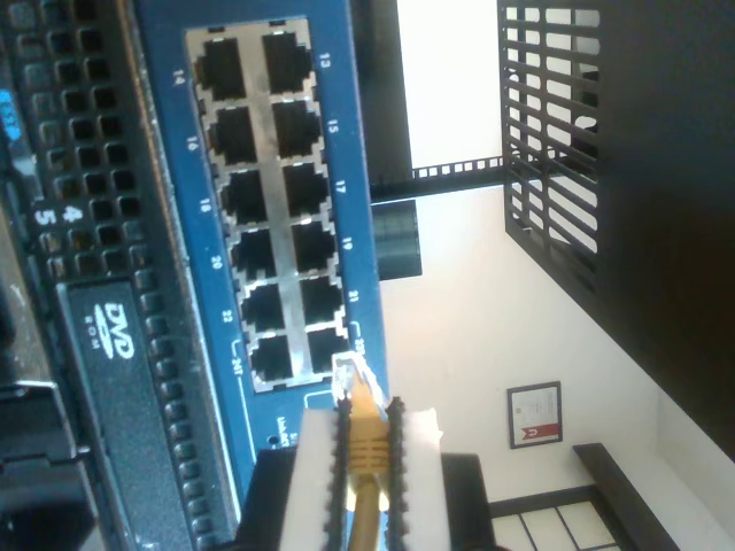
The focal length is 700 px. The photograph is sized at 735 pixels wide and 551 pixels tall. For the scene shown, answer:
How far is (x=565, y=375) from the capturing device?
3461 mm

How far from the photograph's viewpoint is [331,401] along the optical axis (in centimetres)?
18.2

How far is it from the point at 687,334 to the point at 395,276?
2.59m

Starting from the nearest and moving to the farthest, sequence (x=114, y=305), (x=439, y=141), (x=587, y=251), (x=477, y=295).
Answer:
1. (x=114, y=305)
2. (x=587, y=251)
3. (x=439, y=141)
4. (x=477, y=295)

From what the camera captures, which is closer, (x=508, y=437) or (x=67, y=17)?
(x=67, y=17)

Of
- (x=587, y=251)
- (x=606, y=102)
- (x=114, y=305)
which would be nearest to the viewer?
(x=114, y=305)

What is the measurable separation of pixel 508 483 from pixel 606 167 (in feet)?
11.52

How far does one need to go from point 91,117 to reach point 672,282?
11.22 inches

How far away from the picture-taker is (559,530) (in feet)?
11.50

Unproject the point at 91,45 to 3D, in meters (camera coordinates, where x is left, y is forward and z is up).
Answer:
(0.054, 0.135, 0.043)

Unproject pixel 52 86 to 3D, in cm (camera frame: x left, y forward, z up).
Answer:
(6.2, 13.6, 3.6)

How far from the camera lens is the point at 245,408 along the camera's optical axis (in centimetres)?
17.9

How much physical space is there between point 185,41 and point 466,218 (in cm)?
282.7

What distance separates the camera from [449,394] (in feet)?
10.74

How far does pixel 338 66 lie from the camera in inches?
5.98

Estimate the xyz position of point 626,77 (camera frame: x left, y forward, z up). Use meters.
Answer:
(-0.125, 0.352, 0.098)

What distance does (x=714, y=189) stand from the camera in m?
0.29

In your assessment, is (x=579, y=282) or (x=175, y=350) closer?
(x=175, y=350)

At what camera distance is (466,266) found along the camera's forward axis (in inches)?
118.57

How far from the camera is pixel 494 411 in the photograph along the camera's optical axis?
3.46 metres

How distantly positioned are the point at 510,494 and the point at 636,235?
3.55 meters

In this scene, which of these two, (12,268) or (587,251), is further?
(587,251)
